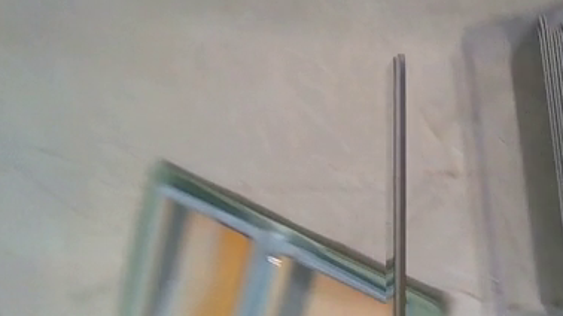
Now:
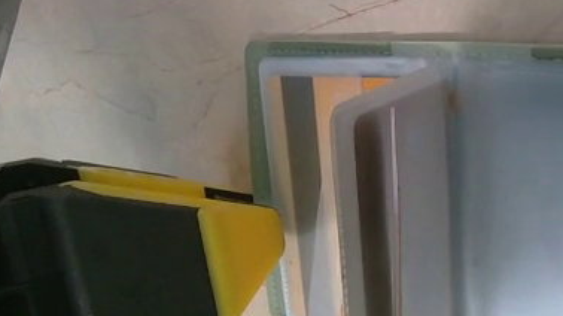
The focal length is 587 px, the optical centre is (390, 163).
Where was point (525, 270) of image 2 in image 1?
out of view
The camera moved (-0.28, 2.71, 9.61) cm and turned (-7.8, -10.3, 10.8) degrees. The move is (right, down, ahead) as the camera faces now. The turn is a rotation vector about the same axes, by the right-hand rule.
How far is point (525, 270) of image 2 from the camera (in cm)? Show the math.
Same point in image 1: out of view, so can't triangulate
Depth ≈ 16.3 cm
